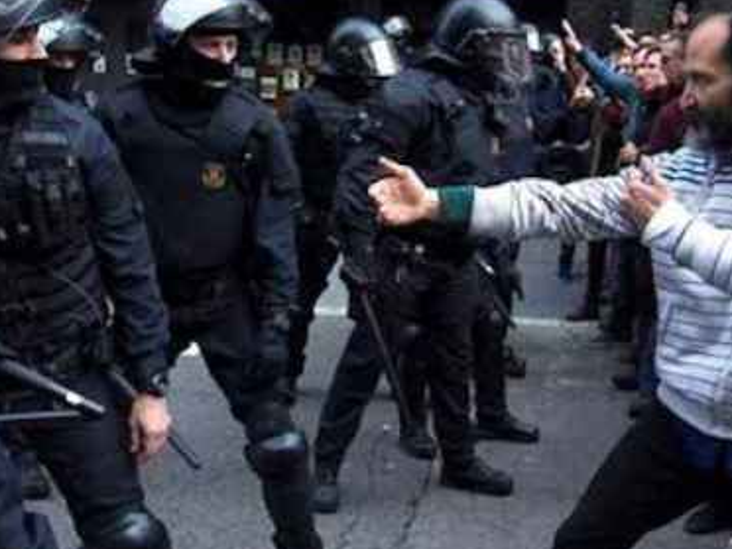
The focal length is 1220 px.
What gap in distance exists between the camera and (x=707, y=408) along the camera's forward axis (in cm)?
268

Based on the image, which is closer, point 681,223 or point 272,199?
point 681,223

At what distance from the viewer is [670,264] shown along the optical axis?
2.69m

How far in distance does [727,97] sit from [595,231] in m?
0.49

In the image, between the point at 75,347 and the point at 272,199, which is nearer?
the point at 75,347

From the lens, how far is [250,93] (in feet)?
14.4

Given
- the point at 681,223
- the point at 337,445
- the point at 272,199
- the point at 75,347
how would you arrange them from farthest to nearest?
the point at 337,445 > the point at 272,199 > the point at 75,347 > the point at 681,223

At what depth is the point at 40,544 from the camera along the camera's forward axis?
6.54 feet

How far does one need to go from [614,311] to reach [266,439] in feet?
12.9

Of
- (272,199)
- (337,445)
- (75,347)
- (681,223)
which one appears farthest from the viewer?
(337,445)

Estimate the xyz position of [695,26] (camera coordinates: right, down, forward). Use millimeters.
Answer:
(758, -566, 2815)

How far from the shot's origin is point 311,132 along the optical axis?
6.19 meters

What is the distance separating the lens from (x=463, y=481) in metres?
5.10

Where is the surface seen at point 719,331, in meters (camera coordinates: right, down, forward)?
(0.79, 0.13, 2.68)

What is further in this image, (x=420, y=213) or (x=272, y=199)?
(x=272, y=199)

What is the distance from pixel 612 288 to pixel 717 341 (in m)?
4.85

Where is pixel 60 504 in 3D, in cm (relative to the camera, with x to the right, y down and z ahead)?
(-122, 93, 495)

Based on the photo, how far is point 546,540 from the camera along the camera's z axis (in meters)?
4.56

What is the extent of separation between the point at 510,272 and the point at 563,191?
333 centimetres

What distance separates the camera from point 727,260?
2.39 metres

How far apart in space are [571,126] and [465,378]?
4687 millimetres

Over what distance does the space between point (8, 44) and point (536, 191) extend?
133 cm

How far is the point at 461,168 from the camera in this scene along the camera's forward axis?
516cm
